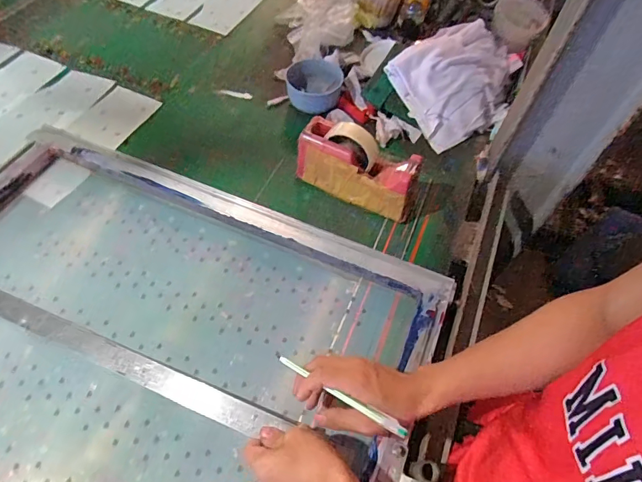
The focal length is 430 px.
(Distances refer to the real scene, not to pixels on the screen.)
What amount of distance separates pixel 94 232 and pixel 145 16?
570mm

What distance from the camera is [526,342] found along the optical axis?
1.462ft

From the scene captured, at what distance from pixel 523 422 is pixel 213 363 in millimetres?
376

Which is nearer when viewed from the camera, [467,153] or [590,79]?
[590,79]

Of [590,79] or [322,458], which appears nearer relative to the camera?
[322,458]

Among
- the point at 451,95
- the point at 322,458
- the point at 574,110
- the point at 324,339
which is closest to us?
the point at 322,458

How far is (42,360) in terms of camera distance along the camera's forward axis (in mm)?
570

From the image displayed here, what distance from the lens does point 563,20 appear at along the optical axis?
0.582m

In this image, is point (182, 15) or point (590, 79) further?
point (182, 15)

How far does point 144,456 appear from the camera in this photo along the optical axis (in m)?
0.514

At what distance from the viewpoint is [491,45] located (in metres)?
0.874

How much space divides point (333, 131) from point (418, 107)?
8.85 inches

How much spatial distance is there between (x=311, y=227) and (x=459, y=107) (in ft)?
1.211

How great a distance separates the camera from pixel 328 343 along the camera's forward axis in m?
0.590

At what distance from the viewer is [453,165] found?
0.771 meters

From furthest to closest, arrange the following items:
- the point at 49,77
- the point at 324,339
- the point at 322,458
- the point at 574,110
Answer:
the point at 49,77 > the point at 574,110 > the point at 324,339 > the point at 322,458

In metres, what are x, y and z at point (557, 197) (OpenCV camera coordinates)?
(0.441, -0.080, 0.776)

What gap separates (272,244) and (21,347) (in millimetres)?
358

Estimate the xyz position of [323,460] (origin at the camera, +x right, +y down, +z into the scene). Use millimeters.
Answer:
(3, 220, 428)

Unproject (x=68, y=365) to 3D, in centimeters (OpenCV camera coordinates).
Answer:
(-32.6, 16.1, 56.4)

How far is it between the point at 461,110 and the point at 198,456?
694mm

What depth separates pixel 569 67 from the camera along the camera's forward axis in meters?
0.596

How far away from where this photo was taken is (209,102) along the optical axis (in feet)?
2.733
